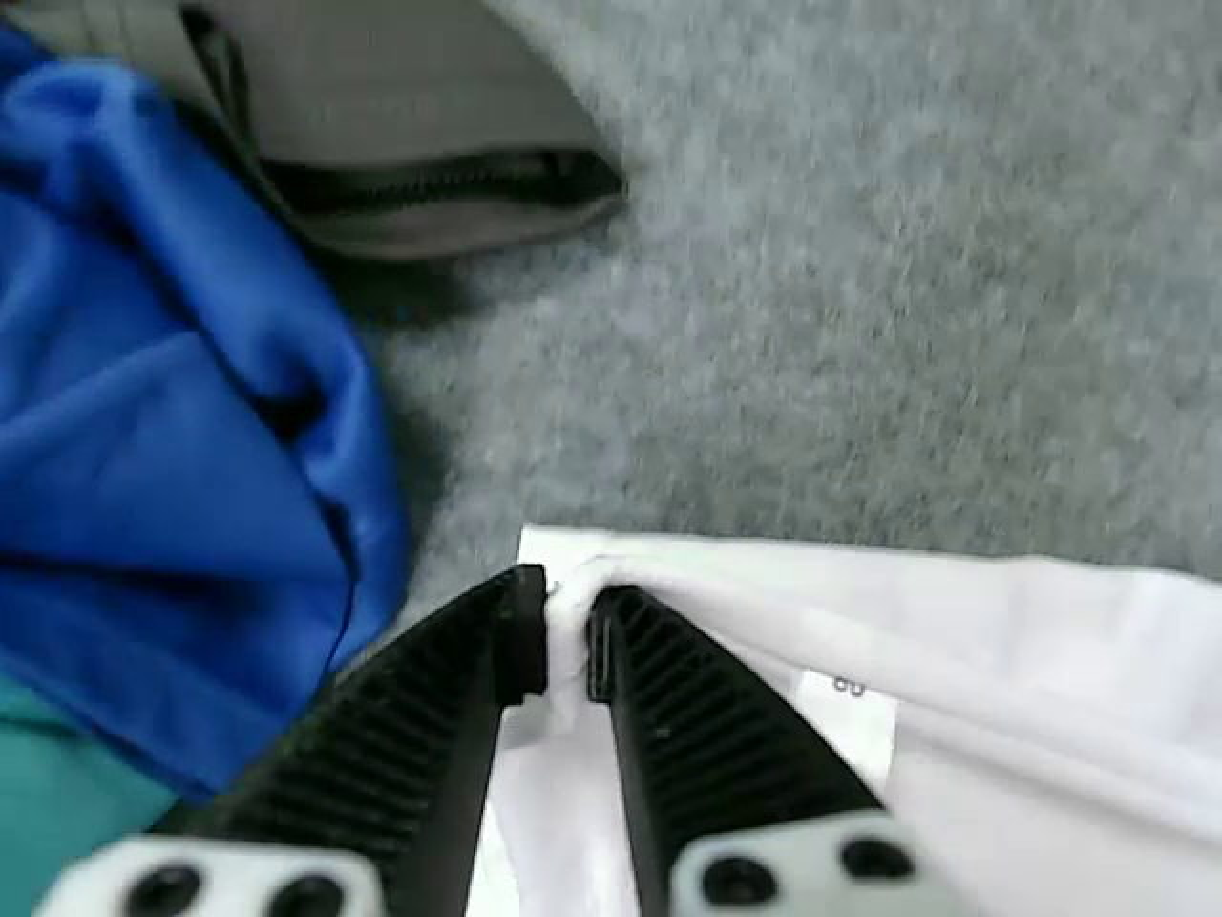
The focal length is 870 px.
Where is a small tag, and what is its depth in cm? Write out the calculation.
Location: (850, 715)
Edges: (815, 673), (893, 755)
Span in pixels = √((893 − 815)² + (755 − 673)²) = 113 px
Actual span ≈ 1.9 cm
Distance = focal length × actual span / span in pixels = 870 × 1.9 / 113 = 14.6 cm
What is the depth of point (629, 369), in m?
0.185
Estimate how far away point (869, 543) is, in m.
0.181
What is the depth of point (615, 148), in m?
0.189
